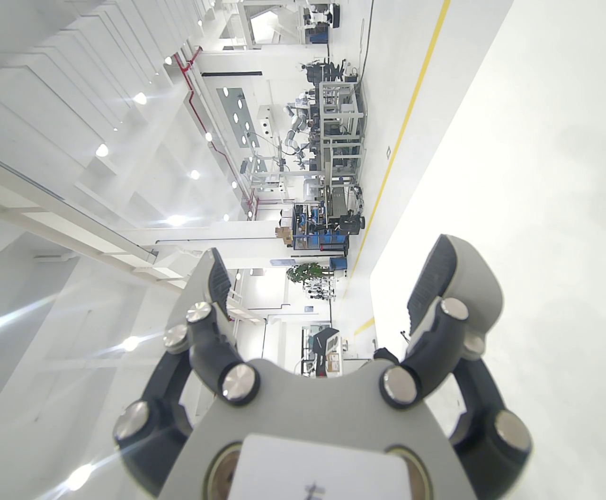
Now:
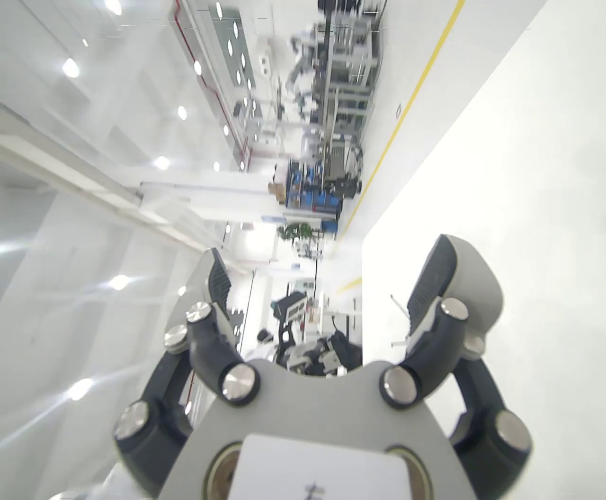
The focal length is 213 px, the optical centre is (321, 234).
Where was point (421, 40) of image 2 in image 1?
[398, 93]
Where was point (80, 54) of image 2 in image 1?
[110, 138]
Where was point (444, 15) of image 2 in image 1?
[414, 73]
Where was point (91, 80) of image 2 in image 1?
[117, 157]
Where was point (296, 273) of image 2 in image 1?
[309, 316]
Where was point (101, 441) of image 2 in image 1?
out of view
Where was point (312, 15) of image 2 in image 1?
[303, 85]
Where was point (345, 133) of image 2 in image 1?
[343, 175]
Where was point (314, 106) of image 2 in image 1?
[312, 156]
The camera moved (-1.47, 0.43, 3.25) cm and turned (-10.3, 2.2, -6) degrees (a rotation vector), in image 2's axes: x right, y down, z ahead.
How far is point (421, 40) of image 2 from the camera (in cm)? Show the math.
Match in image 1: (398, 93)
Lens distortion: small
With the camera's turn undone = (398, 93) rotated by (10.3, -2.2, 6) degrees = (418, 43)
Parallax in x = 418 − 421 = -3 px, too small to triangulate
Estimated depth ≈ 198.2 cm
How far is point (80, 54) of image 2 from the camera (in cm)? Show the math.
Match in image 1: (110, 138)
Lens distortion: small
With the camera's turn undone = (110, 138) rotated by (10.3, -2.2, 6) degrees = (81, 55)
Parallax in x = 81 − 80 = 1 px, too small to triangulate
Estimated depth ≈ 365.4 cm
